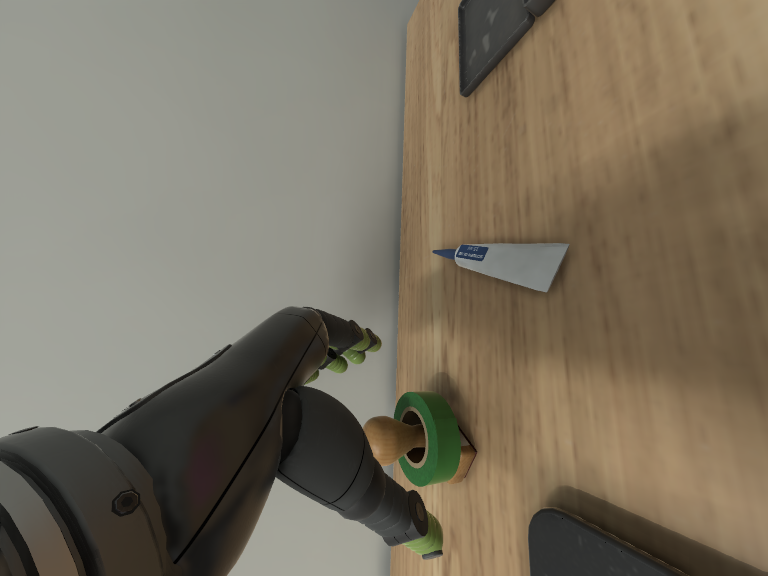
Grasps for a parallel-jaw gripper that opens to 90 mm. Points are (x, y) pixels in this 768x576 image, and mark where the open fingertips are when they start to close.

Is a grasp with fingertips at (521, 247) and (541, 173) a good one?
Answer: No

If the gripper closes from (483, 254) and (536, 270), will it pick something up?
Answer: No

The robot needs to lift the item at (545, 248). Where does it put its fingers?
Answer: [[497, 294], [516, 227]]

